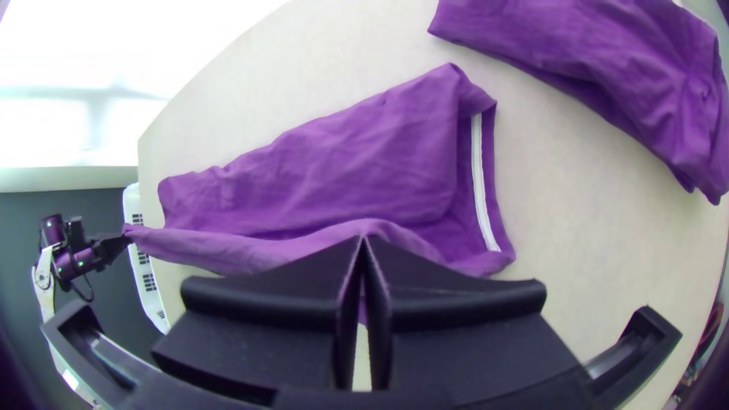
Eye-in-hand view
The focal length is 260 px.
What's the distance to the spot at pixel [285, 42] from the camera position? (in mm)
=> 285 mm
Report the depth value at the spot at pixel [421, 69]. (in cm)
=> 21.5 cm
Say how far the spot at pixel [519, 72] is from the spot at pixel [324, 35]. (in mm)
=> 203 mm
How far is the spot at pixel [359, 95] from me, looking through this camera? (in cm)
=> 24.3 cm
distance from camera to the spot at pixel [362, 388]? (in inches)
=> 9.6 in
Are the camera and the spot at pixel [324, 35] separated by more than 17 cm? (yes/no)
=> Yes
